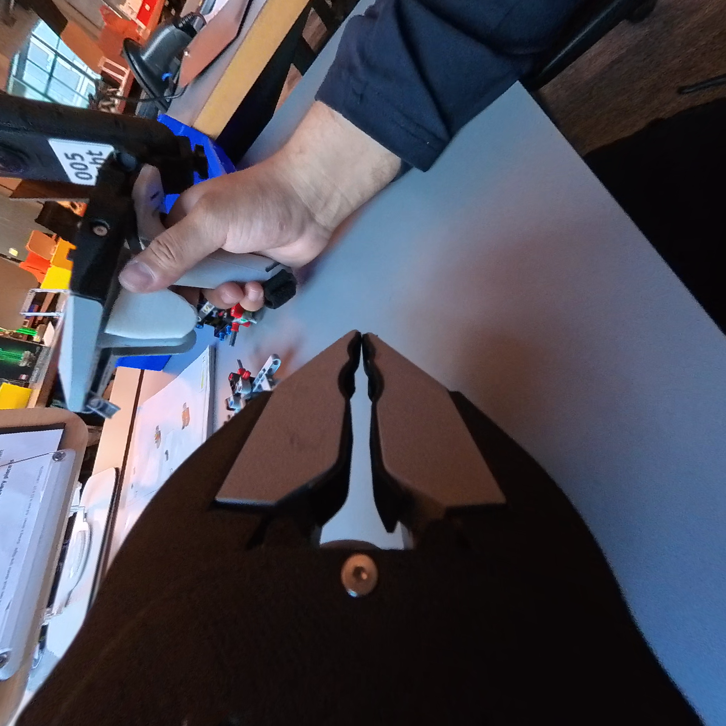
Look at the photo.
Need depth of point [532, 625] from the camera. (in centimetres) 4.5 centimetres
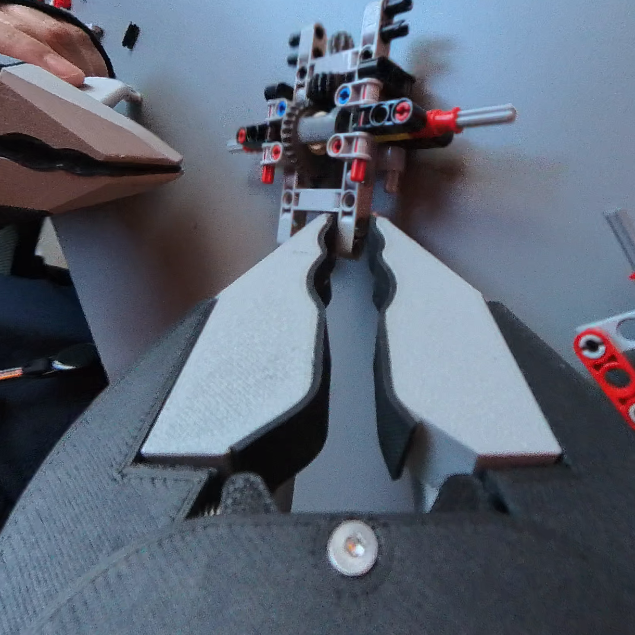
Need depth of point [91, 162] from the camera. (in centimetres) 17.1 centimetres
